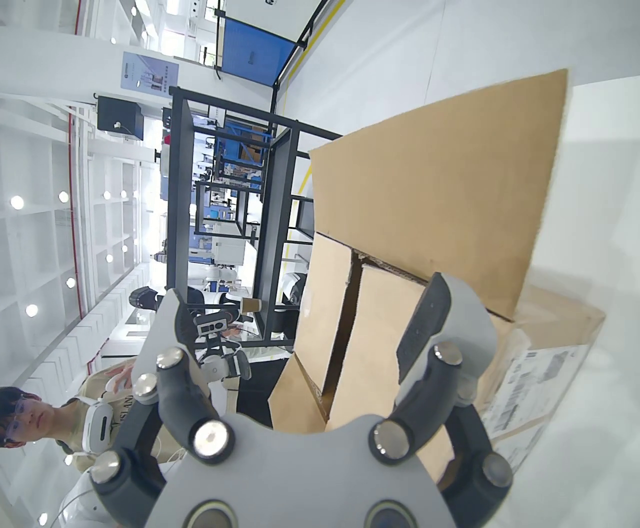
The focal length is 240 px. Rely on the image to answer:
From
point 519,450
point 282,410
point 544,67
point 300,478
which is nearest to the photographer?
point 300,478

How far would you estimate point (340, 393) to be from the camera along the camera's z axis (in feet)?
0.918

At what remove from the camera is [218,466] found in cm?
5.4

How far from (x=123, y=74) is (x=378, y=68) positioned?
135.22 inches

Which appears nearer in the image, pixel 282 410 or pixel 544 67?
pixel 282 410

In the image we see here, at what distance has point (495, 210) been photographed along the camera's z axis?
129mm

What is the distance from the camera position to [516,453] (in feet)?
0.679

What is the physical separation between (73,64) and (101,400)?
13.983 feet

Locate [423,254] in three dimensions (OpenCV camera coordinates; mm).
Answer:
(87, -7, 181)

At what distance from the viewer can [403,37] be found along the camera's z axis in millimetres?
1337

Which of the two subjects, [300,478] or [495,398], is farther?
[495,398]

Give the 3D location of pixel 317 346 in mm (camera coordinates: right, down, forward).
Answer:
(11, 118, 350)

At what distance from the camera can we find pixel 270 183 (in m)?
1.084

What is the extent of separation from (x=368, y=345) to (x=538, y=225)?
0.169 meters

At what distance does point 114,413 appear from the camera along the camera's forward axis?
770mm

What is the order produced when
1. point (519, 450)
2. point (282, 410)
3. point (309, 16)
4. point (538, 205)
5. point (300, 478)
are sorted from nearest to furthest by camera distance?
point (300, 478)
point (538, 205)
point (519, 450)
point (282, 410)
point (309, 16)

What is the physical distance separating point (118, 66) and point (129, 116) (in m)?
0.612

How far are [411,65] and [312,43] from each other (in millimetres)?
2057

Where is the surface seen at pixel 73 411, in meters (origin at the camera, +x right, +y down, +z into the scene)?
(-0.786, 0.484, 0.766)

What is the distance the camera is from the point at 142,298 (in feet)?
5.275

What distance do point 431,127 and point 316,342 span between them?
0.294 m

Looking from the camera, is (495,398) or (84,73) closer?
(495,398)

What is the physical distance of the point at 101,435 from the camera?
702 millimetres
